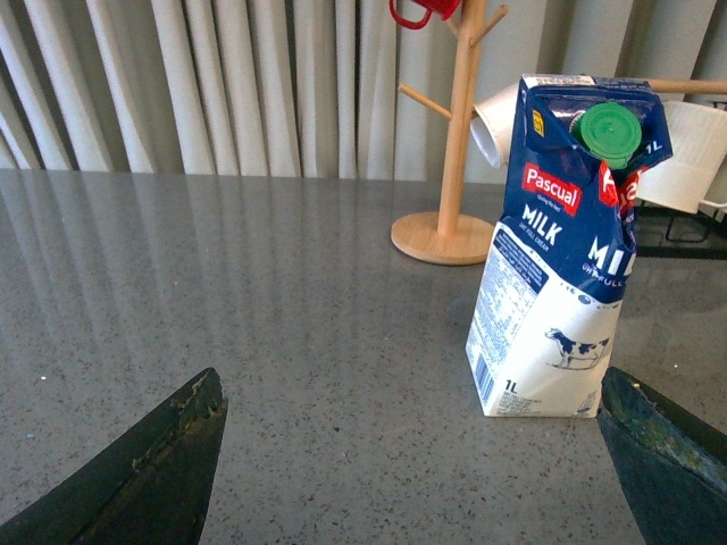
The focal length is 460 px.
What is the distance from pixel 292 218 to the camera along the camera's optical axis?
0.583m

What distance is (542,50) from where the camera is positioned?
0.639 metres

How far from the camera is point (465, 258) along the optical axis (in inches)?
18.73

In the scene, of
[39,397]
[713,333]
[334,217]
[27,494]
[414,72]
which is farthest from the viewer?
[414,72]

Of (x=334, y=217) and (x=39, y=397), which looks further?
(x=334, y=217)

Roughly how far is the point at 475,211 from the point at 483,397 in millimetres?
378

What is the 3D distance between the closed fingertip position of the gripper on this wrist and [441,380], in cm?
23.3

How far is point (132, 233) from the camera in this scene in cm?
52.6

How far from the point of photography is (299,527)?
0.738 ft

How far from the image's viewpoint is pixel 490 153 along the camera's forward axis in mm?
481

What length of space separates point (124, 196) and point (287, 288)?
35.2cm

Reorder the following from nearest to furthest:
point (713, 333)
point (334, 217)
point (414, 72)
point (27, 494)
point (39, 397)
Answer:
1. point (27, 494)
2. point (39, 397)
3. point (713, 333)
4. point (334, 217)
5. point (414, 72)

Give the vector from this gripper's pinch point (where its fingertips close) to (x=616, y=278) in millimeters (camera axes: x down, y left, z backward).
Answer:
(-22, -109, -108)

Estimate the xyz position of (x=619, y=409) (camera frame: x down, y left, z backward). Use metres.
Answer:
(0.026, -0.051, -0.090)

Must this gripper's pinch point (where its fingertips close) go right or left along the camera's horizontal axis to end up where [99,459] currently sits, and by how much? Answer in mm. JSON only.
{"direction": "left", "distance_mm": 50}

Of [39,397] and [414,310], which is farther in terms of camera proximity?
[414,310]

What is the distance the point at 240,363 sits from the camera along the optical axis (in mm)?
333

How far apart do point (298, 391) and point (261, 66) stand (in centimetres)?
51.7

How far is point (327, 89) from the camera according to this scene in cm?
66.6

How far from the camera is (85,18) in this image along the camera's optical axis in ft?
2.078

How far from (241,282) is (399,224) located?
0.204m

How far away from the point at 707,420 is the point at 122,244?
1.806 ft

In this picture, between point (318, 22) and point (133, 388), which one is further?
point (318, 22)

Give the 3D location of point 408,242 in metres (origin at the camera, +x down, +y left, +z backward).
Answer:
(-0.041, -0.050, -0.502)

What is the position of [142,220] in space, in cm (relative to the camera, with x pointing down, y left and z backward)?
(-7.2, 27.3, -55.7)

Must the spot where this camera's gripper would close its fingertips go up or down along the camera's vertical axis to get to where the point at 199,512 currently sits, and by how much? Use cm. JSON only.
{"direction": "down", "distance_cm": 2.4}

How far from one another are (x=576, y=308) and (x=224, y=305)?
0.286 m
